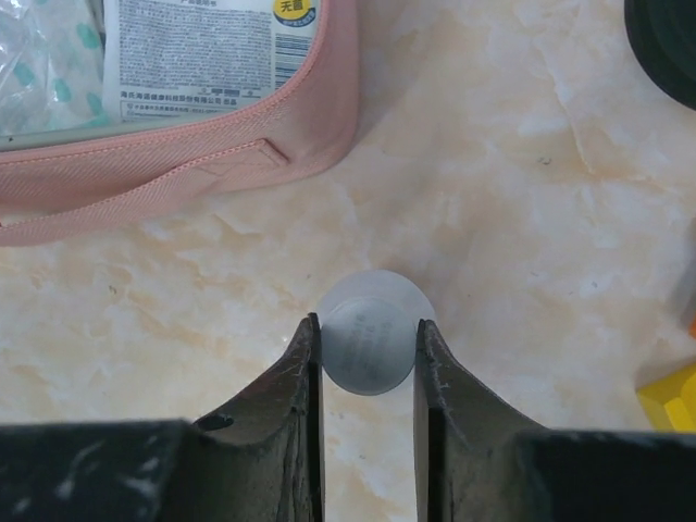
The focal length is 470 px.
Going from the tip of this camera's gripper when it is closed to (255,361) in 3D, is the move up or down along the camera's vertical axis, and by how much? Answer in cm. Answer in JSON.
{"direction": "down", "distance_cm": 2.9}

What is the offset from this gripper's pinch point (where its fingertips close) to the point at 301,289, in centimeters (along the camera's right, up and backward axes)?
(-3.2, 0.7, -8.9)

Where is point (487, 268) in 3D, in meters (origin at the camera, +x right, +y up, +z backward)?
(0.069, -0.003, -0.226)

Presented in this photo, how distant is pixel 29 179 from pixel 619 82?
0.260 metres

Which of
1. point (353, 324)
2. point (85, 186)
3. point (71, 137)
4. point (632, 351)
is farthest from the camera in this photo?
point (632, 351)

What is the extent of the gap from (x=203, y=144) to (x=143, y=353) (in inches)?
5.12

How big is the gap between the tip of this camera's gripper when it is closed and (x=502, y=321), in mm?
101

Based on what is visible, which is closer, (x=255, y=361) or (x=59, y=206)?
(x=59, y=206)

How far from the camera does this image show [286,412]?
0.078m

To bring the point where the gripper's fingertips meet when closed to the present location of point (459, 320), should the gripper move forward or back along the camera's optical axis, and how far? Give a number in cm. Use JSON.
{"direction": "forward", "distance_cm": 7.8}

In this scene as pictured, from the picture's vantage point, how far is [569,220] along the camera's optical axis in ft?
0.729

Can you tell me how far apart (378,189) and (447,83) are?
6.4cm

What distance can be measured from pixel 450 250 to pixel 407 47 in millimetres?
106

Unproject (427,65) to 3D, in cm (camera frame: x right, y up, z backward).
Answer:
(4.1, 9.9, -23.5)

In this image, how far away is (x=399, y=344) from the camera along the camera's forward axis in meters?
0.136

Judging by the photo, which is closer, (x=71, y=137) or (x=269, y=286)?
(x=71, y=137)

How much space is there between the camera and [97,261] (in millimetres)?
252

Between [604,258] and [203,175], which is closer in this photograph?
[203,175]

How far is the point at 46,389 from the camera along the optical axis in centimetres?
25.3

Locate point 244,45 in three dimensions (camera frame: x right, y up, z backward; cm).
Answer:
(-4.5, 9.5, -21.1)

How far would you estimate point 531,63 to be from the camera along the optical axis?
228 mm

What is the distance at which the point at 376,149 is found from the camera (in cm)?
23.6

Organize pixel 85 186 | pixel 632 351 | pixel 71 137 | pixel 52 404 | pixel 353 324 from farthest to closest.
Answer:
1. pixel 52 404
2. pixel 632 351
3. pixel 85 186
4. pixel 71 137
5. pixel 353 324

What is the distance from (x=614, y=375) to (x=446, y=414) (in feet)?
0.602

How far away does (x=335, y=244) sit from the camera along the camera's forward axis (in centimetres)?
23.7

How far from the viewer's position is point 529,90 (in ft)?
0.748

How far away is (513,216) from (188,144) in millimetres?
150
